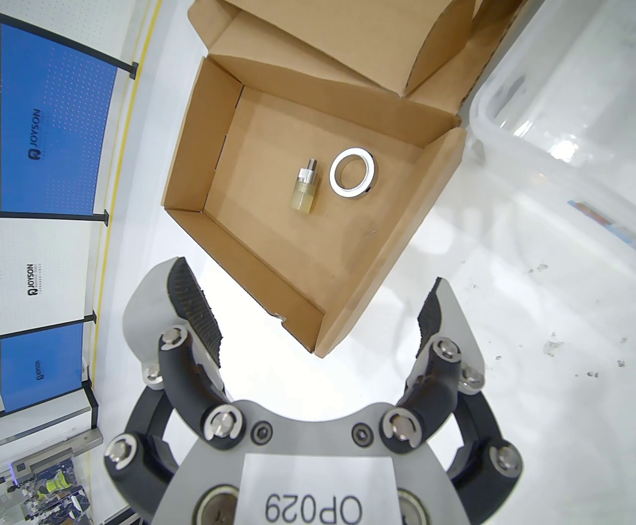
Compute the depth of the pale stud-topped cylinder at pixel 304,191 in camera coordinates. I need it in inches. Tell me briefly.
The range from the camera to the pale stud-topped cylinder at pixel 304,191 is 10.6 in.
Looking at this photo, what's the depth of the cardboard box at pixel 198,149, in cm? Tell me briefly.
The camera is separated from the cardboard box at pixel 198,149 by 33.8 cm.
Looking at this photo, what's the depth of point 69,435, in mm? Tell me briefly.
Seen from the camera, point 69,435 lies at a depth of 2806 mm.
